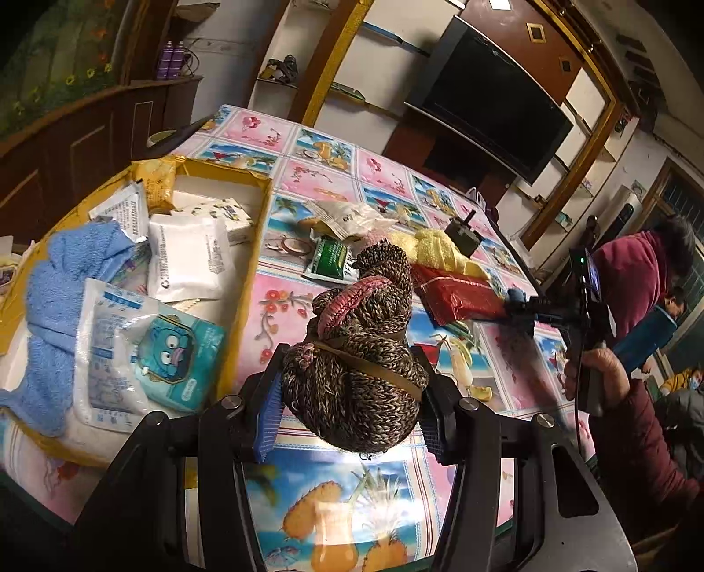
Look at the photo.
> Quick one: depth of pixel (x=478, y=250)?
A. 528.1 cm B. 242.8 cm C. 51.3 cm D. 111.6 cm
C
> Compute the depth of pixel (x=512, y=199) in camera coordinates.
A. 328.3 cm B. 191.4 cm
B
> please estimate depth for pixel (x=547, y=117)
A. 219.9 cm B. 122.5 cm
B
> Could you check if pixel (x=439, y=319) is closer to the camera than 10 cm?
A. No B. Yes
A
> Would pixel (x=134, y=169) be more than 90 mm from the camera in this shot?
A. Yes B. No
A
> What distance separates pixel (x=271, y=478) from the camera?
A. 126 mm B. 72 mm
A
